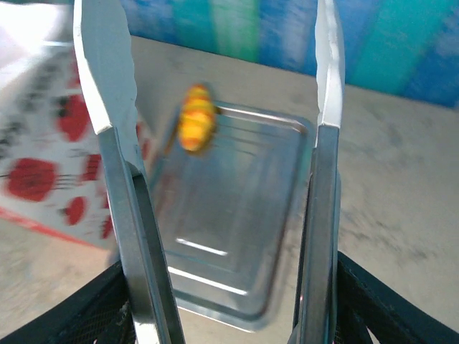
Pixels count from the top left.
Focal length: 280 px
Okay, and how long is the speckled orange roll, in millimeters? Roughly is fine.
Lengthwise, the speckled orange roll comes in at around 125 mm.
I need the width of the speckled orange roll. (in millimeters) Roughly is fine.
The speckled orange roll is approximately 64 mm in width.
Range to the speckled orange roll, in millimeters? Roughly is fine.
The speckled orange roll is at a depth of 482 mm.
